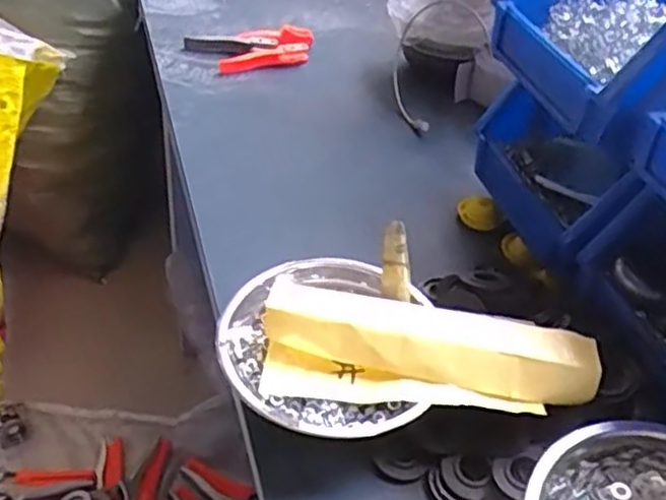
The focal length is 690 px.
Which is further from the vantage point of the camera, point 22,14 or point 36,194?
point 36,194

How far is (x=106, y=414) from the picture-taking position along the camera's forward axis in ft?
3.691

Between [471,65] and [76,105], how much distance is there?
0.680m

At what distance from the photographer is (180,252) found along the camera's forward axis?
41.31 inches

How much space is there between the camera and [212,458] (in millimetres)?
1082

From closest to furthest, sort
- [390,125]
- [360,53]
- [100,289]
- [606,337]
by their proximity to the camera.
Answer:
[606,337]
[390,125]
[360,53]
[100,289]

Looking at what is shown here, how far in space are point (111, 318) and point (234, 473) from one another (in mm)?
424

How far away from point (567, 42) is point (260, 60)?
451mm

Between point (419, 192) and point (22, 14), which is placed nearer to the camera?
point (419, 192)

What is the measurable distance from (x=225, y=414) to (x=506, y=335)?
2.275ft

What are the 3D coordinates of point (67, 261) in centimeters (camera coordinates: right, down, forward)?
(-50.3, 2.2, 130.9)

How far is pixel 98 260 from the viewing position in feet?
4.360

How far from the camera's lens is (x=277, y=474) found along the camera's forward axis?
0.471 m

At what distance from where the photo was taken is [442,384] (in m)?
0.476

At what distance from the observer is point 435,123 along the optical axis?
0.846m

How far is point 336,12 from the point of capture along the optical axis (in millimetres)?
1068

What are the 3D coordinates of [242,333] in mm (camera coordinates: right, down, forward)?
(-69, 64, 524)

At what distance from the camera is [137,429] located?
3.615 feet

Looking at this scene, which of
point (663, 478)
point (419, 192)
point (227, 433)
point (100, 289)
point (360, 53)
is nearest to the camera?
point (663, 478)

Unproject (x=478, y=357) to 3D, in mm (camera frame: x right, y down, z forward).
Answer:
(102, 75, 484)

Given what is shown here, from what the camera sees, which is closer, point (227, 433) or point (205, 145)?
point (205, 145)

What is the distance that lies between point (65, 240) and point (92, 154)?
177mm

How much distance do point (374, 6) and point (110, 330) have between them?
0.760m
